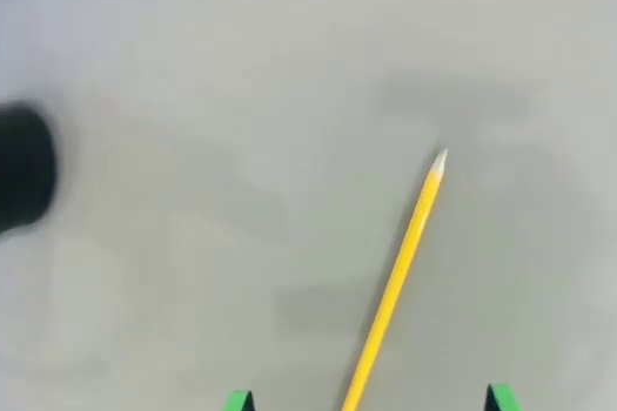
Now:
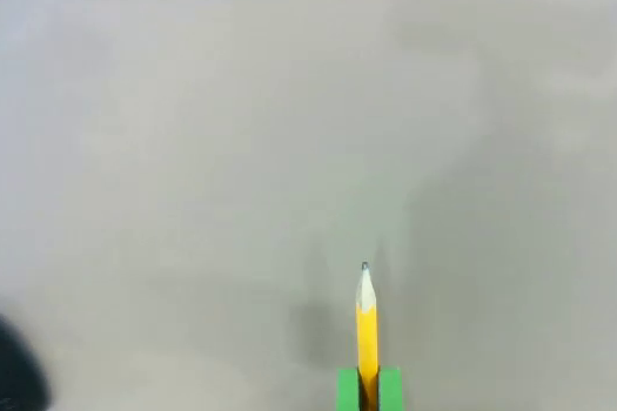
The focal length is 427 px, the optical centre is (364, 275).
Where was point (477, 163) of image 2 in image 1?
[519, 117]
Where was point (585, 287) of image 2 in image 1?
[560, 228]
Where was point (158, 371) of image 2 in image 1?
[199, 200]
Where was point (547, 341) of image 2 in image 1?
[525, 261]
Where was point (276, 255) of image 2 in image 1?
[362, 127]
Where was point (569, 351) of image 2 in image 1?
[537, 275]
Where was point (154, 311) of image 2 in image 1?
[229, 142]
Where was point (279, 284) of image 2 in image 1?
[353, 150]
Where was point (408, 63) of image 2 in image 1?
[499, 40]
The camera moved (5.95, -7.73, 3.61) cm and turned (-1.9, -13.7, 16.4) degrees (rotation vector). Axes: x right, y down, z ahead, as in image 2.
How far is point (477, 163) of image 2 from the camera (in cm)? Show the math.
In image 1: (519, 117)
Lens distortion: too large to triangulate
Depth ≈ 14.6 cm
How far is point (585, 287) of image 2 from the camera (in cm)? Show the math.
In image 1: (560, 228)
Lens distortion: too large to triangulate
Depth ≈ 16.0 cm
